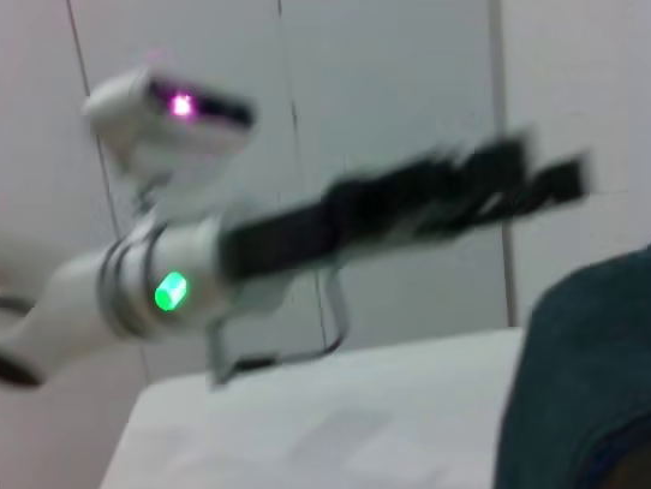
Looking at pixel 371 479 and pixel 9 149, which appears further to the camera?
pixel 9 149

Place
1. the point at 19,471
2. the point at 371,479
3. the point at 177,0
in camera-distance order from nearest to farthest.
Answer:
the point at 371,479, the point at 177,0, the point at 19,471

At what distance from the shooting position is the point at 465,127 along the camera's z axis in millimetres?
1278

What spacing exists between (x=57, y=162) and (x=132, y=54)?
0.239 meters

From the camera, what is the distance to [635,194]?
2.826 ft

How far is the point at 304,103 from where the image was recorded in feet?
4.163

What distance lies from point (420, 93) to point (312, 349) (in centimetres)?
52.2

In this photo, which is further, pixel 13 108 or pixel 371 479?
pixel 13 108

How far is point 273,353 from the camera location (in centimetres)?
140.7

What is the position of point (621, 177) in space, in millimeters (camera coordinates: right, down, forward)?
(359, -82, 889)

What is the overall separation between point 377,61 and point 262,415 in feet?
2.706

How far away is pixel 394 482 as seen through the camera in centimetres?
46.1

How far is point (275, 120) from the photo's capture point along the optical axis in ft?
4.191

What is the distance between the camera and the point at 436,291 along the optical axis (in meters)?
1.373

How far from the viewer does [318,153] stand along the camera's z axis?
4.246 ft

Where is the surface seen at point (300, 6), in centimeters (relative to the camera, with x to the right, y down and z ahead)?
(-4.1, -39.6, 122.2)

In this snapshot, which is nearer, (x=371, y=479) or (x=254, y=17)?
(x=371, y=479)

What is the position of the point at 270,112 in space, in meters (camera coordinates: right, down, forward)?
(-0.095, -0.231, 1.273)

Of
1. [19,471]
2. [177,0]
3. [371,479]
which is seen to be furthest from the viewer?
[19,471]

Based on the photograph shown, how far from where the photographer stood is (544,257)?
118.6cm

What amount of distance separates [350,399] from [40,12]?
0.969 m

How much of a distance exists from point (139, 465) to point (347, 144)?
854 mm

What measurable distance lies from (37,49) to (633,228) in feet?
3.227
